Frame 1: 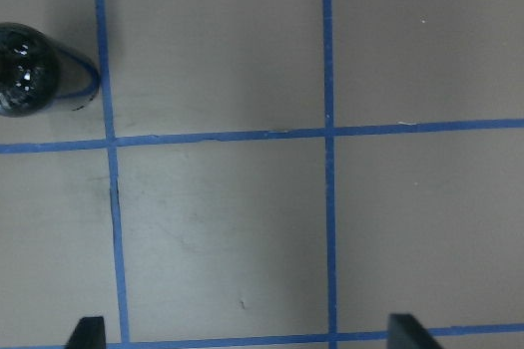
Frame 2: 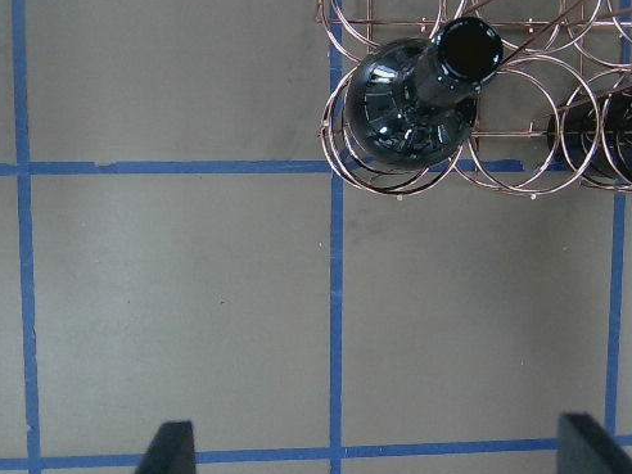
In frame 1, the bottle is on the left.
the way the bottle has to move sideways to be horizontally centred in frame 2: left.
